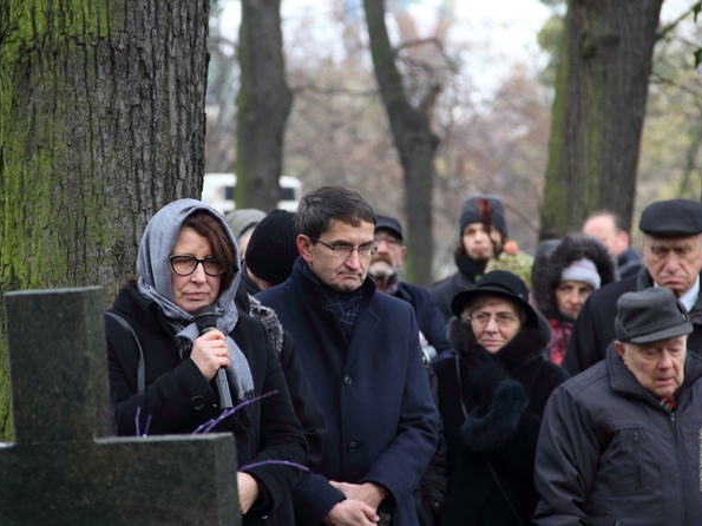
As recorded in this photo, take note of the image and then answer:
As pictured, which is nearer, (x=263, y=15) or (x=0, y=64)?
(x=0, y=64)

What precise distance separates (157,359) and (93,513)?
1569mm

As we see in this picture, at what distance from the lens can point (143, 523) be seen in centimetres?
467

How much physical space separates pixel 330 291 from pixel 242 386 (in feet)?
6.06

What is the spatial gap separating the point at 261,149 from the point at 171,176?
15.2 metres

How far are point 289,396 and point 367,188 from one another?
5955cm

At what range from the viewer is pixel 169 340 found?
6.30 metres

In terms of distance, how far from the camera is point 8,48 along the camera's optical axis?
763 centimetres

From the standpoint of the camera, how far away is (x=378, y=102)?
5287 cm

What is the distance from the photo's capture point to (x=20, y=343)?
4.67 meters

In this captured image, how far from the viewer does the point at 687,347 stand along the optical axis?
32.5ft

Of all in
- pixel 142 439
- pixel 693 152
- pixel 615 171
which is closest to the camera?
pixel 142 439

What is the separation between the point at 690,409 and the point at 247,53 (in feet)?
50.4

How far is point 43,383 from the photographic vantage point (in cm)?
468

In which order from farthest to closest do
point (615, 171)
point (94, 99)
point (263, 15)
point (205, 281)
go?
1. point (263, 15)
2. point (615, 171)
3. point (94, 99)
4. point (205, 281)

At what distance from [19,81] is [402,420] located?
1.99 metres

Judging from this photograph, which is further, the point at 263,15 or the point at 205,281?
the point at 263,15

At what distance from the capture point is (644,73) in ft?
61.7

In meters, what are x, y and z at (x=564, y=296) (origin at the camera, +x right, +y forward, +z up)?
(1.27, 12.11, -0.20)

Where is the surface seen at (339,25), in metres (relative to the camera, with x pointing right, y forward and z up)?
(-0.30, 51.38, 5.99)

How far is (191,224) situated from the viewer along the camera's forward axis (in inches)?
253

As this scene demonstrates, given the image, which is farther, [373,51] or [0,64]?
[373,51]

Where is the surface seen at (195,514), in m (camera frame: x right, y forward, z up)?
(-0.36, 4.66, -0.58)
